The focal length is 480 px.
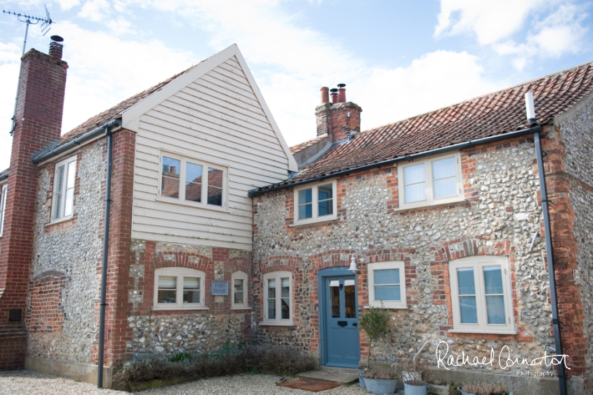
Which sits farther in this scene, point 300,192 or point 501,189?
point 300,192

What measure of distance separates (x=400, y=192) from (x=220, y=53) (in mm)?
6767

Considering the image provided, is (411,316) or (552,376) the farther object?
(411,316)

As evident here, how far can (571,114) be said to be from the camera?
31.4ft

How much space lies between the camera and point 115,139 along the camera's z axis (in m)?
11.4

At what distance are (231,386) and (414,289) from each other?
4374mm

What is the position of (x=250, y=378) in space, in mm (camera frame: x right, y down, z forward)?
(-1065, 4156, 10945)

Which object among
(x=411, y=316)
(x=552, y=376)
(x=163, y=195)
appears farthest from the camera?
(x=163, y=195)

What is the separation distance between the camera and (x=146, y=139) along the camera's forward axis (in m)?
11.5

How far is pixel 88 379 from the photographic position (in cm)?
1052

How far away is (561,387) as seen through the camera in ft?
25.7

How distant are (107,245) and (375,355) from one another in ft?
21.3

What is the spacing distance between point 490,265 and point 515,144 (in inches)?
93.0

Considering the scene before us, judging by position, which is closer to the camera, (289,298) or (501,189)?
(501,189)

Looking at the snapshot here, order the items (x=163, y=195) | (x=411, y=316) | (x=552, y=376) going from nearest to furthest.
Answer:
(x=552, y=376) < (x=411, y=316) < (x=163, y=195)

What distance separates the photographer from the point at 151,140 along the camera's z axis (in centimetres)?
1167

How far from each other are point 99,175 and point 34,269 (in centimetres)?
391

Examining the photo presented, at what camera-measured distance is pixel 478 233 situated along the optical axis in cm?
934

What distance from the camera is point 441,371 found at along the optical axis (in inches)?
366

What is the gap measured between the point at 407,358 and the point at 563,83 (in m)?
7.46

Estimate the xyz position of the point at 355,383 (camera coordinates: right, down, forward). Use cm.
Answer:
(127, 400, 1025)

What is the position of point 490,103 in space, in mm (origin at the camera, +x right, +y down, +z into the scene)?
(5142, -2492, 12664)

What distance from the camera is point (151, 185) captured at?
37.6ft
